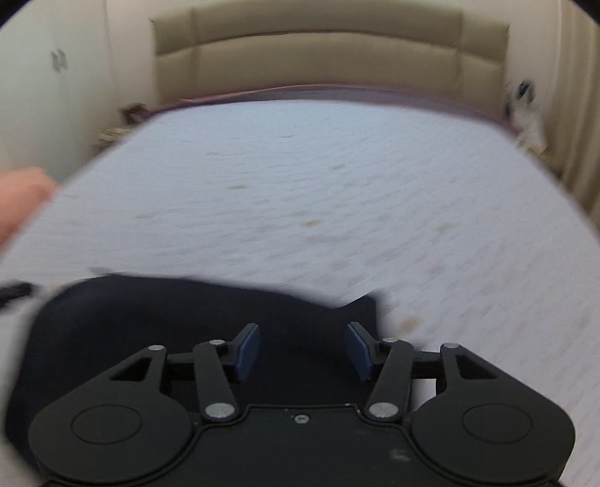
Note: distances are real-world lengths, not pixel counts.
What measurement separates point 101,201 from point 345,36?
120.5cm

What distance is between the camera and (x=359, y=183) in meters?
0.579

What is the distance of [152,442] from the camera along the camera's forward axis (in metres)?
0.045

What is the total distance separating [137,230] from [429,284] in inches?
21.47

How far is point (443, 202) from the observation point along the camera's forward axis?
532mm

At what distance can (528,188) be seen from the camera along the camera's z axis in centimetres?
60.8

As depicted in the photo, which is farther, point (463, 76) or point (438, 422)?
point (463, 76)

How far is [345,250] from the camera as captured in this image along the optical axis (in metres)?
0.435

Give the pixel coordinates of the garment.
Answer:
(187, 311)

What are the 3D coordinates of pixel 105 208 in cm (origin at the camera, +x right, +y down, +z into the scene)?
(-50.1, -13.3, 56.1)

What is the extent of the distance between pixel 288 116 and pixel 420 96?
658mm

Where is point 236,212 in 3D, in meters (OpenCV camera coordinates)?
(-0.130, -0.094, 0.515)

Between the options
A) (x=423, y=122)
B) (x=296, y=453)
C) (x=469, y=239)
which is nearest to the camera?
(x=296, y=453)

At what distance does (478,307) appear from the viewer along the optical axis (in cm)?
34.7

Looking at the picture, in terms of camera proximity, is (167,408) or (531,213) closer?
(167,408)

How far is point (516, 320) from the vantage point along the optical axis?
12.73 inches

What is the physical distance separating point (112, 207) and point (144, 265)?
0.284 meters

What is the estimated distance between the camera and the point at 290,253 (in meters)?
0.432
